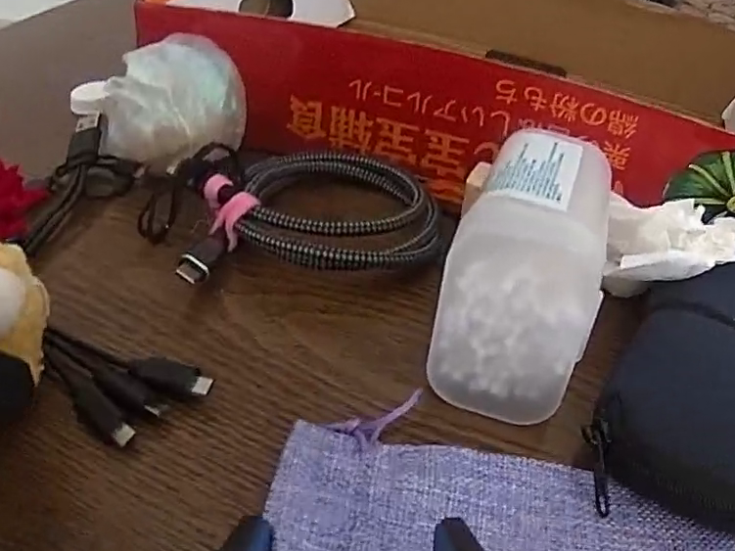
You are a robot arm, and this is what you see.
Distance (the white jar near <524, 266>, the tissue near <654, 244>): 73 mm
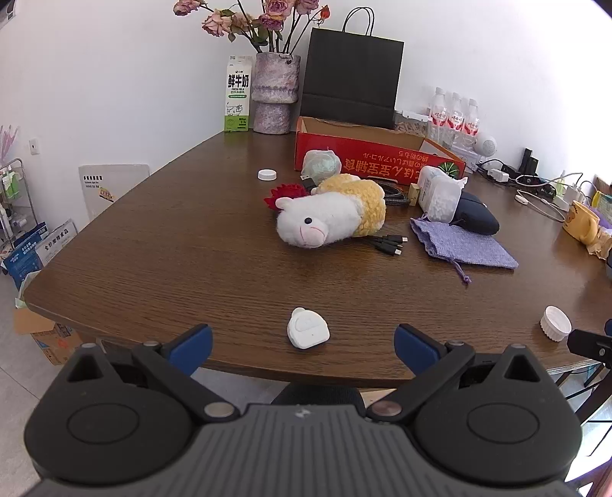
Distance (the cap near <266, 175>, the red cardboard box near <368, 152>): 167 mm
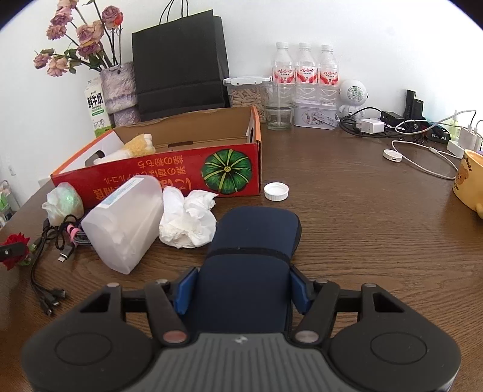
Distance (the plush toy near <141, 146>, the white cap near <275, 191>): 240 mm
